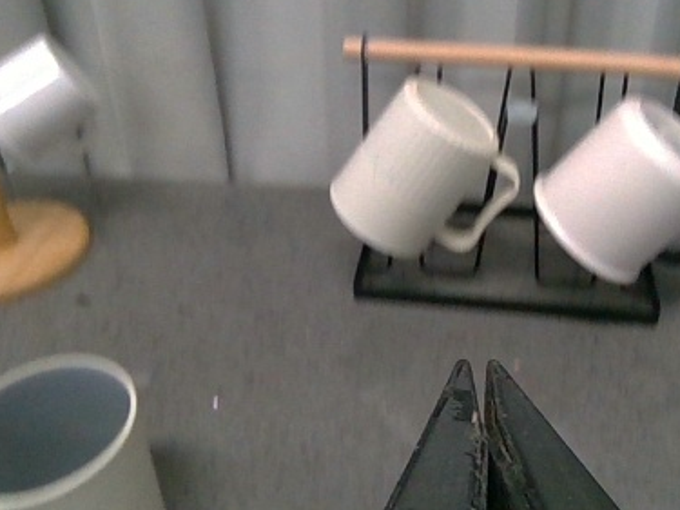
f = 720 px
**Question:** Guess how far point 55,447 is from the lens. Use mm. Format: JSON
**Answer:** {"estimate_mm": 383}

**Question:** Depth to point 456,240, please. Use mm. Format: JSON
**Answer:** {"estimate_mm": 508}

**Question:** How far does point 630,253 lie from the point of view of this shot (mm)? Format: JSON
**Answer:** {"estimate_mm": 444}

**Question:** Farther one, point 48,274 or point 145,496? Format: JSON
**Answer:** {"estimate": "point 48,274"}

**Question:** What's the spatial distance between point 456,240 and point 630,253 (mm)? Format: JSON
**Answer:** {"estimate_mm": 120}

